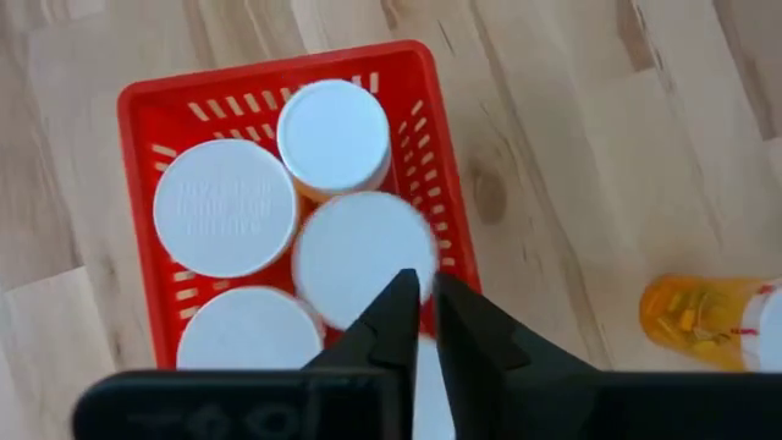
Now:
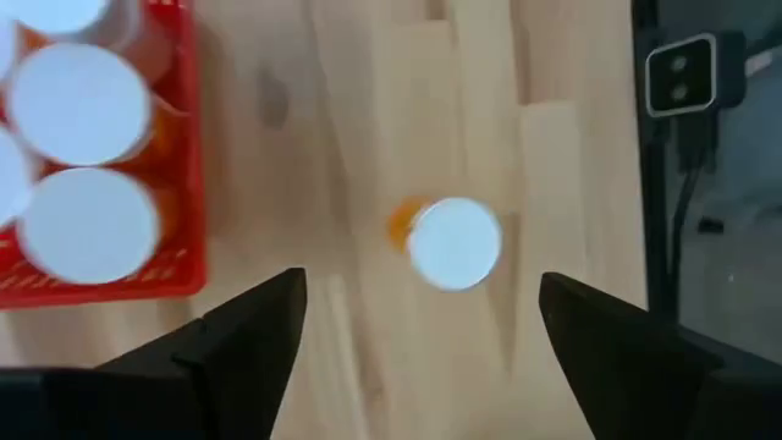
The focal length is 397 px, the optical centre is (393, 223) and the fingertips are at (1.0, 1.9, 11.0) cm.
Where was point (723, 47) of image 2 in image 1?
out of view
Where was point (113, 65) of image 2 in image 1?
[396, 207]
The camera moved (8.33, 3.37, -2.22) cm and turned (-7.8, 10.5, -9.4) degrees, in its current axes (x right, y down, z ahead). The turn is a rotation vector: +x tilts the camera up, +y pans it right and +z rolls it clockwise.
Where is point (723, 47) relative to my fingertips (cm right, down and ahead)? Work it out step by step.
Match in image 1: out of view, so can't triangulate
Depth ≈ 23.0 cm
Right of the camera ≈ 19.4 cm
Down from the camera ≈ -10.4 cm
From the fingertips = (right, down, depth) − fingertips = (19.4, -10.4, 23.0) − (1.0, 1.9, 11.0) = (18.4, -12.3, 12.0) cm
Between the fingers? no
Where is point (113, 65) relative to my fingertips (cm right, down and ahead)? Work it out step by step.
Match in image 1: (396, 207)
Lens distortion: small
Without the rotation = (396, 207) rotated by (7.8, -10.5, 9.4) degrees = (329, 146)
Parallax in x = 329 − 113 = 216 px
Pixels from centre = 329 − 393 = -64 px
Depth = (focal length × move right − pixels from centre × move ahead) / parallax = (397 × 8.33 − (-64) × (-2.22)) / 216 = (3307.01 − 142.08) / 216 = 3164.93 / 216 = 14.7 cm
Right of the camera = (x − centre x) × depth / focal length = (113 − 393) × 14.7 / 397 = -10.4 cm
Down from the camera = (y − centre y) × depth / focal length = (65 − 223) × 14.7 / 397 = -5.9 cm
From the fingertips = (right, down, depth) − fingertips = (-10.4, -5.9, 14.7) − (1.0, 1.9, 11.0) = (-11.4, -7.8, 3.7) cm
Between the fingers? no
